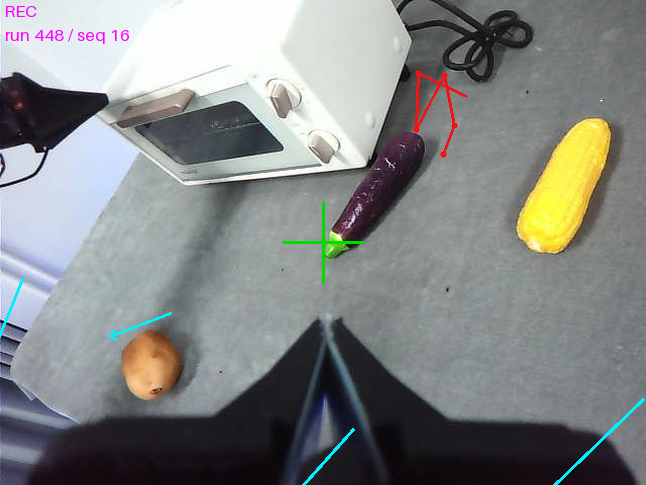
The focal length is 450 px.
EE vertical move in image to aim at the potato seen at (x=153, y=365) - Down.
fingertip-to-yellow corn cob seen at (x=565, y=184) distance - 30.7 cm.
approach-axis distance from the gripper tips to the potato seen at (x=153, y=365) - 31.5 cm.
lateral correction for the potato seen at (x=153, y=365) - Left: 20.1 cm.
